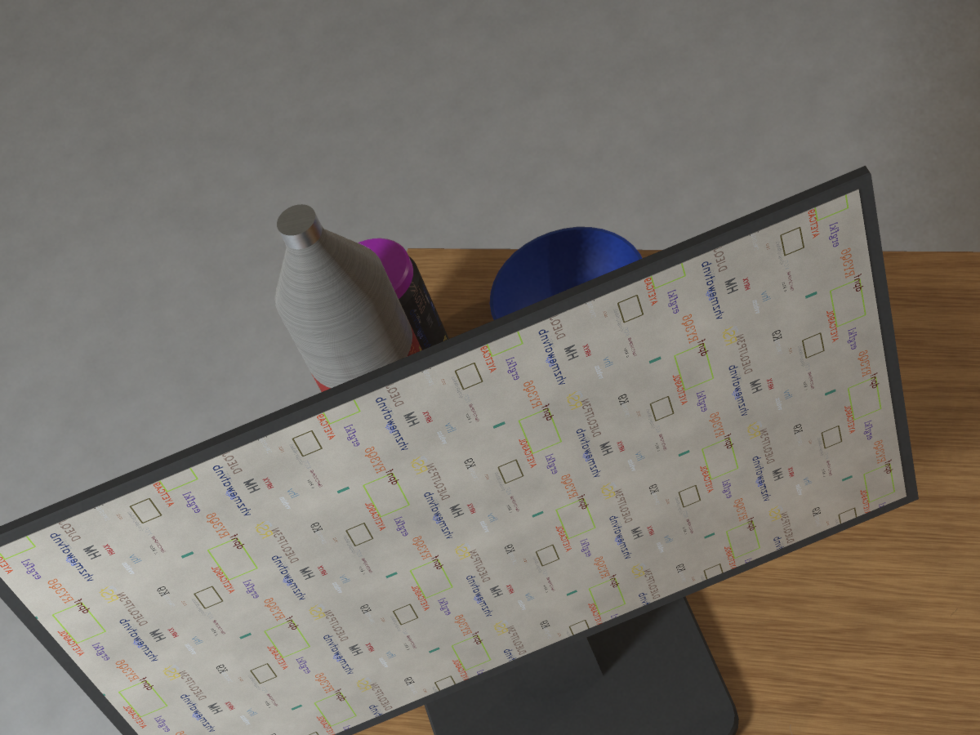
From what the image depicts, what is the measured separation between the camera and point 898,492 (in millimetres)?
1412

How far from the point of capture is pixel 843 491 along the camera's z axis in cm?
138.8

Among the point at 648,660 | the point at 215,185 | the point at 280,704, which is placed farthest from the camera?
the point at 215,185

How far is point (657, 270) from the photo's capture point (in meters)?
1.156

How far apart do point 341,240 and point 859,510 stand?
432 mm

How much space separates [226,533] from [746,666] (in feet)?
1.517

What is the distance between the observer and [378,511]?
4.080 feet

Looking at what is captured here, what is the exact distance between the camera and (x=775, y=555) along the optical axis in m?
1.425

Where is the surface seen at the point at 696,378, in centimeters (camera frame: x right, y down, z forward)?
(13.1, 0.7, 124.2)

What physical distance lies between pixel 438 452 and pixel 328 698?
25.8 cm

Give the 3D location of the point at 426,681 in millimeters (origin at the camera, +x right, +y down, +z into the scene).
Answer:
(-45, 226, 1406)

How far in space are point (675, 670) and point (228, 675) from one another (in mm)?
355

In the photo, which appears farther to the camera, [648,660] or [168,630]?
[648,660]

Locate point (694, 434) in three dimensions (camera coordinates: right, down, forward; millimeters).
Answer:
(134, 44, 1285)

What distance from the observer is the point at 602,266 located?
172.4cm

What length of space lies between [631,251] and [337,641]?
19.96 inches

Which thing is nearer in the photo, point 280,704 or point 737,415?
point 737,415

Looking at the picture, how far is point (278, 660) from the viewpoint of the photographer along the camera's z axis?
133.1cm

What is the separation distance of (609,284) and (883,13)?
1671 mm

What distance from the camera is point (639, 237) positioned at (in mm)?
2565

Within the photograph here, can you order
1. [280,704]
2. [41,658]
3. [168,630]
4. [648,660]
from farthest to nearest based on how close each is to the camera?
[41,658] > [648,660] > [280,704] > [168,630]

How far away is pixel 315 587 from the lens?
1283 mm

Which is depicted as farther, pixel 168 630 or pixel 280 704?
pixel 280 704
